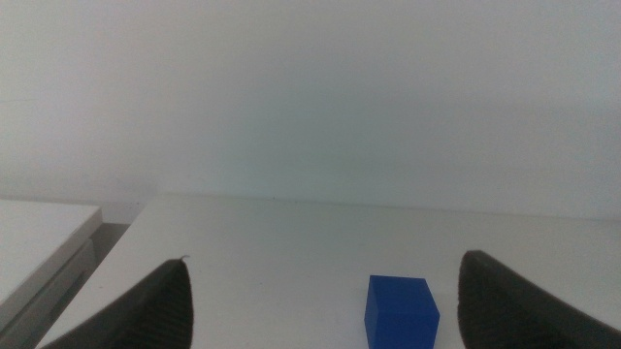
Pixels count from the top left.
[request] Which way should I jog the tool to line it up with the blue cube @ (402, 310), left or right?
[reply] I'm going with right.
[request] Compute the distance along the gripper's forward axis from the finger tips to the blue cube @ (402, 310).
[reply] The blue cube @ (402, 310): 18.9 cm.
